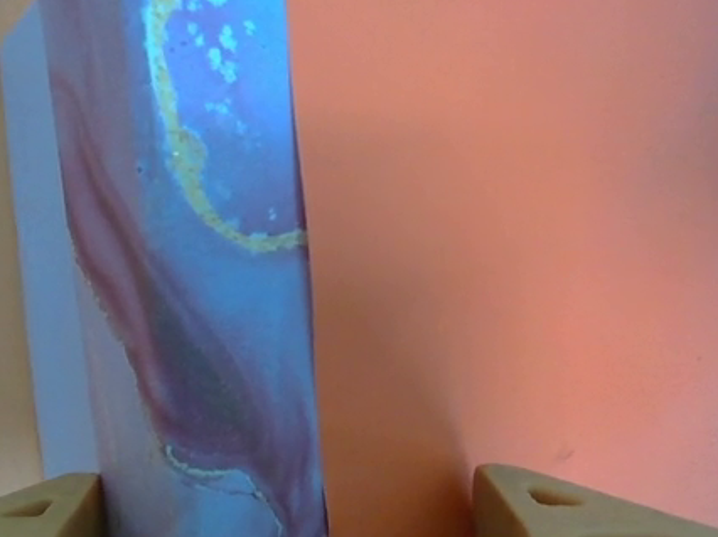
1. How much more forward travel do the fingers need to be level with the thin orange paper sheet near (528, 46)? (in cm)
3.9 cm
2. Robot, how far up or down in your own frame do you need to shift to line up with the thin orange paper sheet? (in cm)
Up by 5.7 cm
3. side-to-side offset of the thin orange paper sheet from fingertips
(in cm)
Right by 3.6 cm
